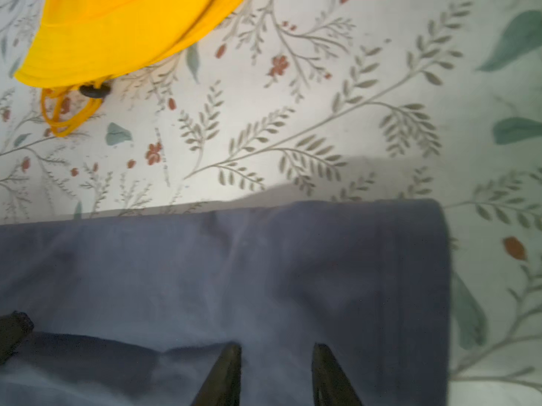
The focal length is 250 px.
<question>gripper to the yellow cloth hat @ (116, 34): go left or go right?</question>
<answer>left</answer>
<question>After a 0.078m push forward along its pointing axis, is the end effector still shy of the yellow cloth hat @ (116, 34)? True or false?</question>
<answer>true</answer>
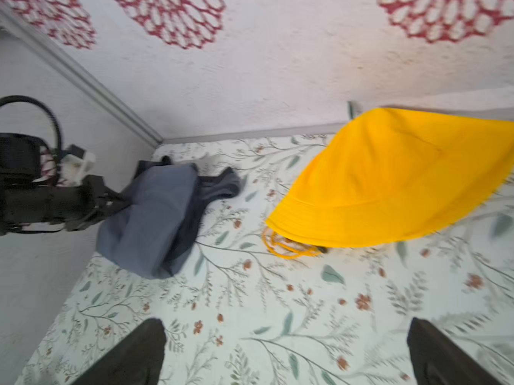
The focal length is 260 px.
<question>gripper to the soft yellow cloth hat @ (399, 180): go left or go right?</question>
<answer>right</answer>
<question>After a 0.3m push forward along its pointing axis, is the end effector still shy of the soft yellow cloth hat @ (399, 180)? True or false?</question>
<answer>false</answer>
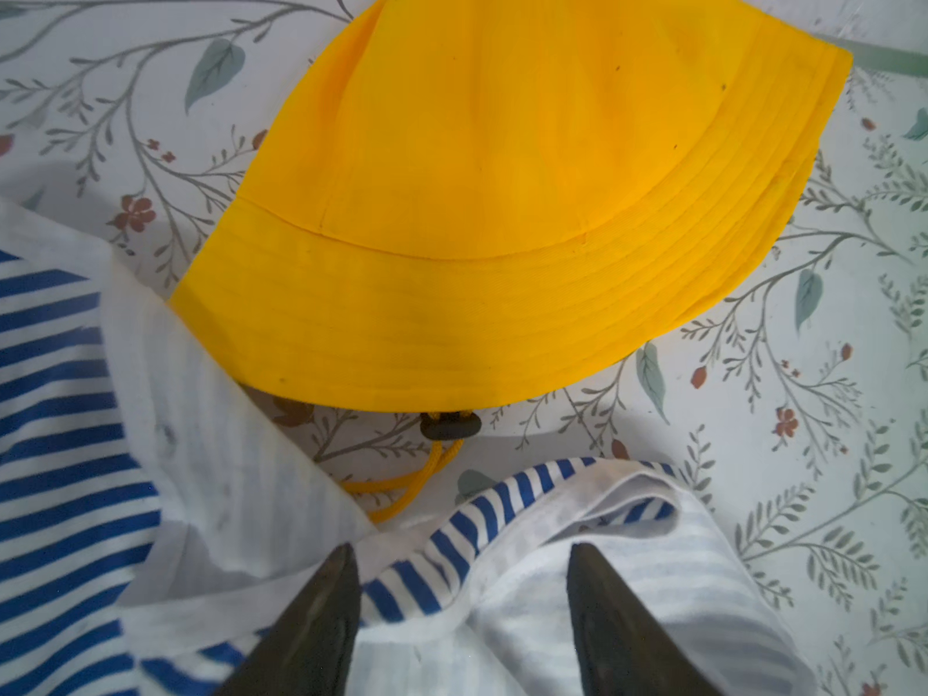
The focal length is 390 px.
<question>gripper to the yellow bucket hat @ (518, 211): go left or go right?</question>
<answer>right</answer>
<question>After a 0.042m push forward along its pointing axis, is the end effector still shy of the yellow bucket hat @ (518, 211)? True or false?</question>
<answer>true</answer>
